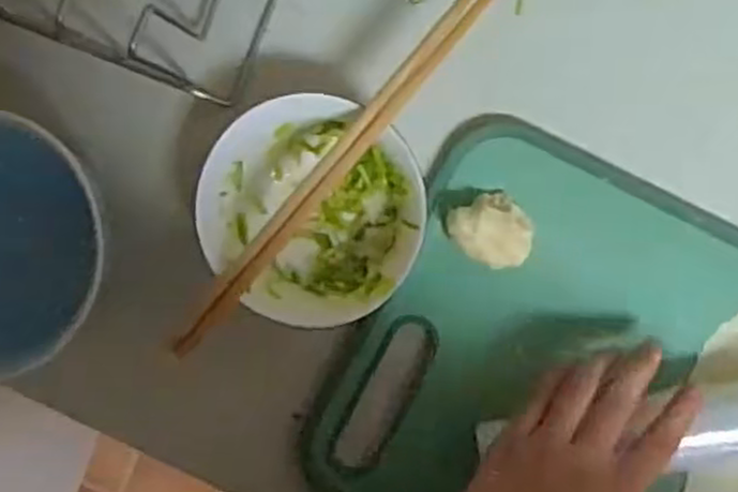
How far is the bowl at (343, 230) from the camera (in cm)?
46.3
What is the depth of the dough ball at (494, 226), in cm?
46.0
